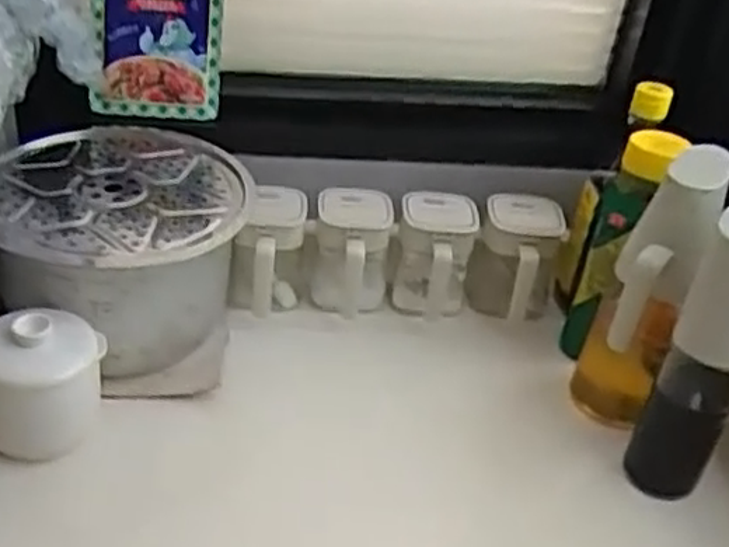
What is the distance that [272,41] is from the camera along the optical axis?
38.07 inches

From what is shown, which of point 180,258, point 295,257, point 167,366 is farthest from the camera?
point 295,257

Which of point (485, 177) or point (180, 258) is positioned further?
point (485, 177)

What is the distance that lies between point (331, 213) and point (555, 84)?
31.1cm

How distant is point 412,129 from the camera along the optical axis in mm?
953

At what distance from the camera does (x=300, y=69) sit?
0.986 meters

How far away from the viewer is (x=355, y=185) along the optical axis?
962 millimetres

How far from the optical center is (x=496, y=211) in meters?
0.943

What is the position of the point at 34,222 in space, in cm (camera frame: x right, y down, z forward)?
(-27.8, -4.4, 73.7)

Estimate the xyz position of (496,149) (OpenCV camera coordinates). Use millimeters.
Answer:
(136, -128, 963)

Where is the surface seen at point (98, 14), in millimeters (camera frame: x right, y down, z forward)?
(-258, -252, 863)

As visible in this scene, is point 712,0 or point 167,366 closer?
point 167,366

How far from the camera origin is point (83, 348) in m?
0.694

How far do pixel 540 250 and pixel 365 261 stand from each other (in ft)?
0.580

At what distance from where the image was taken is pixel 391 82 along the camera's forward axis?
39.49 inches

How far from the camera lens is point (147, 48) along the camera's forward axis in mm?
905

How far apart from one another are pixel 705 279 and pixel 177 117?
52.4 cm

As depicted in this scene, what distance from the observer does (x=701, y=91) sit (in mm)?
917

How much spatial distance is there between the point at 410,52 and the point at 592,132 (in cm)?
20.9

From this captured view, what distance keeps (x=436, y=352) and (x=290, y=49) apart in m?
0.354

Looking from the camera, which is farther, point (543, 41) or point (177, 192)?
point (543, 41)

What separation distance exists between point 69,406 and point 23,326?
0.072 m

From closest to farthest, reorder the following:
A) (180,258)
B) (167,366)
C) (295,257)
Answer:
(180,258)
(167,366)
(295,257)
